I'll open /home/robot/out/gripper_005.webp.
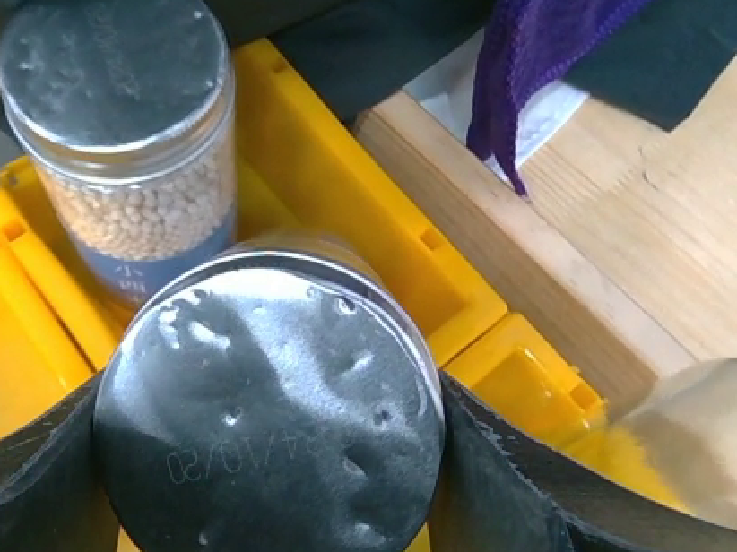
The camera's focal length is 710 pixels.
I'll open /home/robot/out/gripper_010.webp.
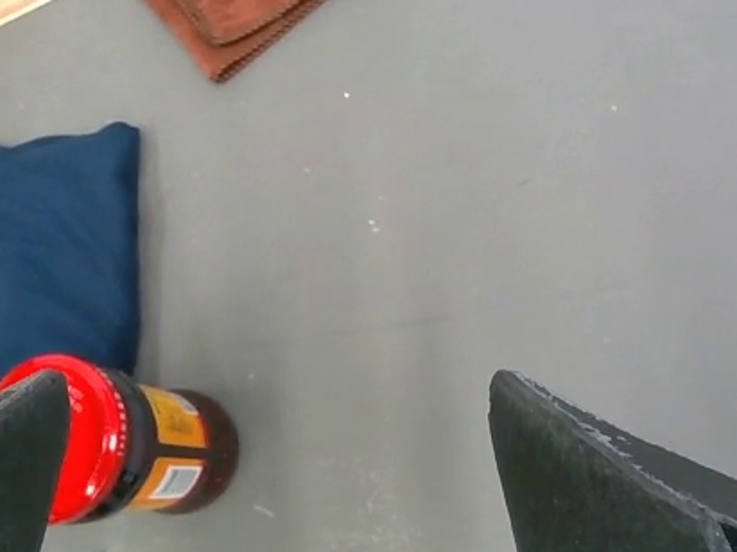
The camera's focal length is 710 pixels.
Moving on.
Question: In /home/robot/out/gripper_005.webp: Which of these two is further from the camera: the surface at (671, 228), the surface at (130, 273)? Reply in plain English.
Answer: Of the pair the surface at (671, 228) and the surface at (130, 273), the one farther out is the surface at (671, 228).

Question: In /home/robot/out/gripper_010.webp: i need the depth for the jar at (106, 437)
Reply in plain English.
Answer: The camera is separated from the jar at (106, 437) by 256 mm.

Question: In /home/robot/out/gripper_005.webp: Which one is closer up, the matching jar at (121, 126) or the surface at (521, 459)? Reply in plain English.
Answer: Comparing how far the matching jar at (121, 126) and the surface at (521, 459) are from the camera, the nearer is the surface at (521, 459).

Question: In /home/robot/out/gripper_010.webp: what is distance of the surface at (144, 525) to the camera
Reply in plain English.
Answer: By my estimate, the surface at (144, 525) is 380 mm from the camera.

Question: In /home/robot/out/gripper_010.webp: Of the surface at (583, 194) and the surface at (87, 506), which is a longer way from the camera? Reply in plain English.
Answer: Of the surface at (583, 194) and the surface at (87, 506), the one farther from the camera is the surface at (583, 194).

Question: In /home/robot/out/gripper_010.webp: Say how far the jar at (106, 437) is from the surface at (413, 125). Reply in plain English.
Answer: As the crow flies, the jar at (106, 437) to the surface at (413, 125) is 249 mm.

